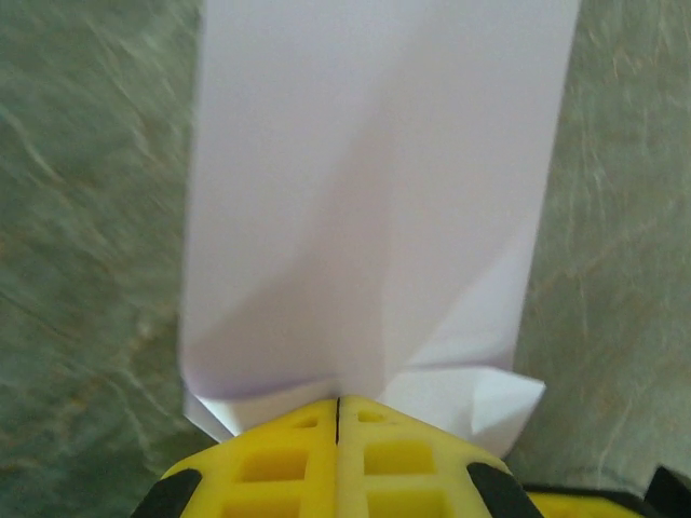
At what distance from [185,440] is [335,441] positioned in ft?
0.088

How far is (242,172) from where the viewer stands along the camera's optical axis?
7.2 centimetres

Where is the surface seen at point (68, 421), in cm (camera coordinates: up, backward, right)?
(-2.4, -6.3, -4.1)

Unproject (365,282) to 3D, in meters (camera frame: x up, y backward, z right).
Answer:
(-0.005, -0.092, 0.005)

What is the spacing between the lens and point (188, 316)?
0.071 m

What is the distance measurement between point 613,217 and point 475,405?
0.092 metres

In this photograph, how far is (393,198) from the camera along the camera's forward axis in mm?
92

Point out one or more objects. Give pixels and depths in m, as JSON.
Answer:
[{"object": "sheet", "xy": [367, 194], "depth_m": 0.088}]

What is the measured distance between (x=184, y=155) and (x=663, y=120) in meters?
0.188

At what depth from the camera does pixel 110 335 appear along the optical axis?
0.064 m

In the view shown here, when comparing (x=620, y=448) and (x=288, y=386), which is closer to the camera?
(x=288, y=386)

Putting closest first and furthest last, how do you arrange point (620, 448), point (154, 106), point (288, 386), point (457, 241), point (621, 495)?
1. point (154, 106)
2. point (288, 386)
3. point (457, 241)
4. point (621, 495)
5. point (620, 448)

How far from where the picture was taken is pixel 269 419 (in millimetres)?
83

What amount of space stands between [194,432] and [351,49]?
0.250 ft

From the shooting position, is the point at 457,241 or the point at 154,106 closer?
the point at 154,106

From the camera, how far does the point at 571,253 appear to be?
142 millimetres

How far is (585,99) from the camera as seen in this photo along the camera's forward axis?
0.432ft

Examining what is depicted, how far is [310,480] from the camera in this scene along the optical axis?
59 millimetres
